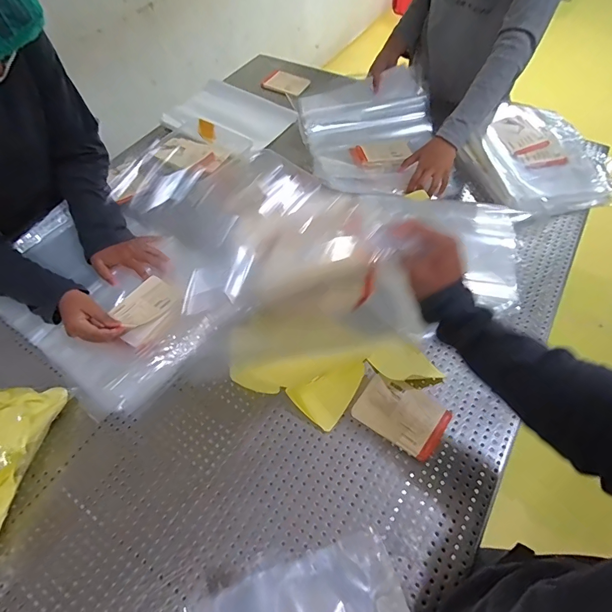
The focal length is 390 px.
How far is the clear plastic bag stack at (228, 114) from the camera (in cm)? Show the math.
Opposite edges: (162, 122), (296, 114)
Physical span ~ 35.6 cm
Apparent span = sqrt((296 - 162)**2 + (122 - 114)**2) = 134 px
Depth = focal length * physical span / apparent span = 390 * 35.6 / 134 = 103.6 cm
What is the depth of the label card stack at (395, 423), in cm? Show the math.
Opposite edges: (364, 389), (441, 439)
Physical span ~ 14.4 cm
Apparent span = sqrt((441 - 364)**2 + (439 - 389)**2) = 92 px
Depth = focal length * physical span / apparent span = 390 * 14.4 / 92 = 61.0 cm
